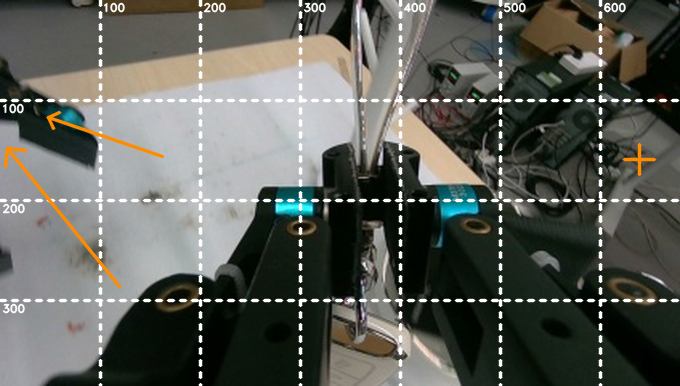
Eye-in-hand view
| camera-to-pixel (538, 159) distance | 1.51 m |
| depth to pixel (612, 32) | 1.96 m |
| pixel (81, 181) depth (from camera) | 0.31 m |
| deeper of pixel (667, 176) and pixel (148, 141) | pixel (667, 176) |
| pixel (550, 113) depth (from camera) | 1.39 m |
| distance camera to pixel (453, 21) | 2.30 m |
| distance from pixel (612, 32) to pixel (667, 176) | 0.86 m |
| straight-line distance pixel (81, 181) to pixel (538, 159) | 1.63 m |
